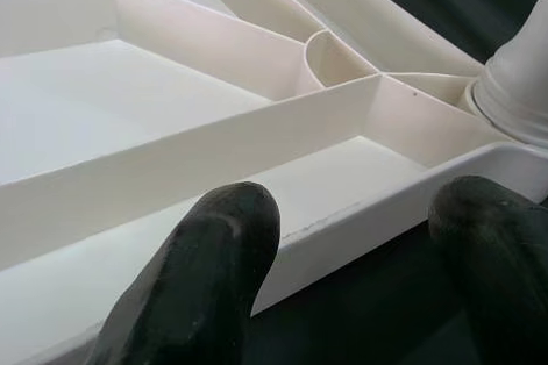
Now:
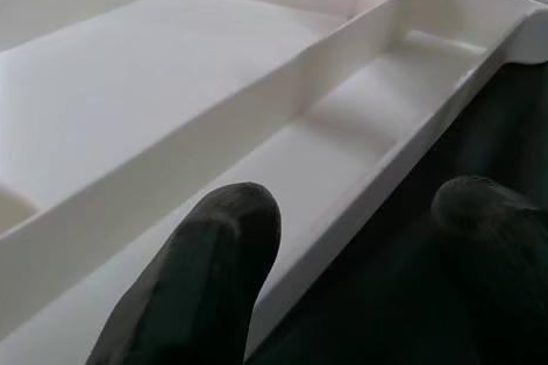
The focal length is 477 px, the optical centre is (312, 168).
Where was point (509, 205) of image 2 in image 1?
on the gripper
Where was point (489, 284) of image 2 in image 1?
on the gripper
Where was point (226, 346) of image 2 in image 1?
on the gripper
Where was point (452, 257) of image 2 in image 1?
on the gripper
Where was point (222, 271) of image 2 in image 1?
on the gripper
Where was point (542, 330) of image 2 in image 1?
on the gripper
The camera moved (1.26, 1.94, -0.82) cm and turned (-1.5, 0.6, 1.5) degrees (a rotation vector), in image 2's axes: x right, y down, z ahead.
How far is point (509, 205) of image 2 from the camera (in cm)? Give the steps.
Match in image 1: it moves with the camera, so can't triangulate
Depth by eye ≈ 8.0 cm
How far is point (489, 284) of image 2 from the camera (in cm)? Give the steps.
Match in image 1: it moves with the camera, so can't triangulate
Depth by eye ≈ 7.5 cm
